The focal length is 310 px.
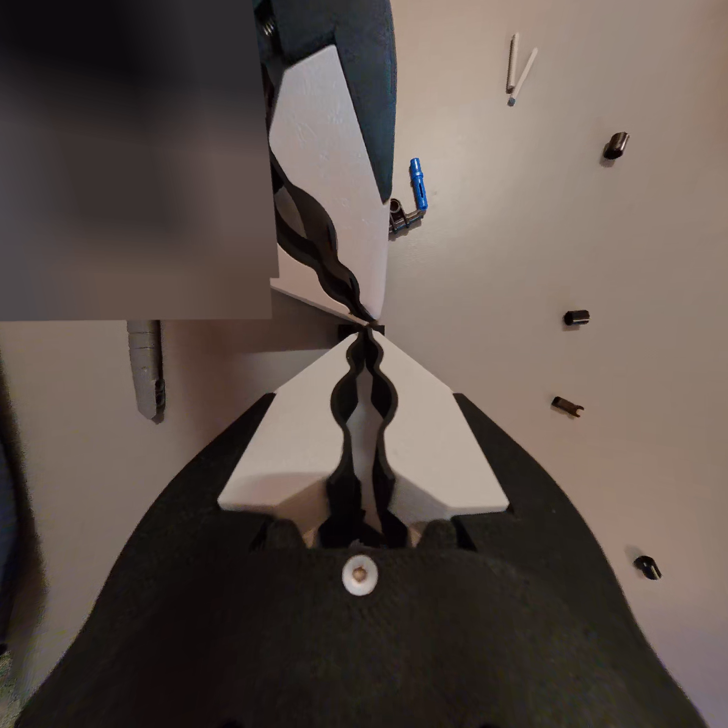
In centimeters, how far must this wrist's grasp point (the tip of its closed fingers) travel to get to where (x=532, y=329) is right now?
8.7

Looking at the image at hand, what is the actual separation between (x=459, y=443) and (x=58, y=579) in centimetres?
25.4

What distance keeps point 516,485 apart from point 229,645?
0.060 meters

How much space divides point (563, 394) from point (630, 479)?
0.057 metres

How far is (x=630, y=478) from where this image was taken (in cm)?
16.0

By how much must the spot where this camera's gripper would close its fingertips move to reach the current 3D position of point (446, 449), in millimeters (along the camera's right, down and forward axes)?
(20, 36, -76)

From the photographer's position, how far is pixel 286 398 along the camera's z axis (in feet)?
0.302

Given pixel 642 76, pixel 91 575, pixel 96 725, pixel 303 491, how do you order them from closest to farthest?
pixel 96 725
pixel 303 491
pixel 642 76
pixel 91 575

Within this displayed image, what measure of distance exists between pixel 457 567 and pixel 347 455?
3.4 centimetres

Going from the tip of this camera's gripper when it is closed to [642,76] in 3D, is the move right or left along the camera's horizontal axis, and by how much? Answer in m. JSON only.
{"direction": "right", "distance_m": 0.133}

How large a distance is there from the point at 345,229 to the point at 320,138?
27 mm

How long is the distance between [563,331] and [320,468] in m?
0.147

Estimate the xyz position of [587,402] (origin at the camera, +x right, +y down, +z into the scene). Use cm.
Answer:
(11.6, 2.0, 15.8)

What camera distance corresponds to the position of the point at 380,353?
115 mm

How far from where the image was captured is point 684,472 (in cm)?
15.8

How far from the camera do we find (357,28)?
0.226ft

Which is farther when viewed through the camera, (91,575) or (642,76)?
(91,575)

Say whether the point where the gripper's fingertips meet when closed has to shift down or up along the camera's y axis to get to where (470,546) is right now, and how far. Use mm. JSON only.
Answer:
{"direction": "down", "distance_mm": 50}

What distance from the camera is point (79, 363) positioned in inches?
6.77

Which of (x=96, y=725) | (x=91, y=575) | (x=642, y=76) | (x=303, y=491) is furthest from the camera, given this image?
(x=91, y=575)

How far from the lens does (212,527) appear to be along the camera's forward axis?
0.060m

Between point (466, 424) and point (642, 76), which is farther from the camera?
point (642, 76)

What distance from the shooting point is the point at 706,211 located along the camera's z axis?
149 millimetres

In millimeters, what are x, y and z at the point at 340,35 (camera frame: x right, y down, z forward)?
(-5, -75, 69)

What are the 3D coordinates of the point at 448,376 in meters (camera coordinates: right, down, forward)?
(0.045, 0.007, 0.162)

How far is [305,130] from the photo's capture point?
0.082 meters

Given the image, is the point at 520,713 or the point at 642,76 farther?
the point at 642,76
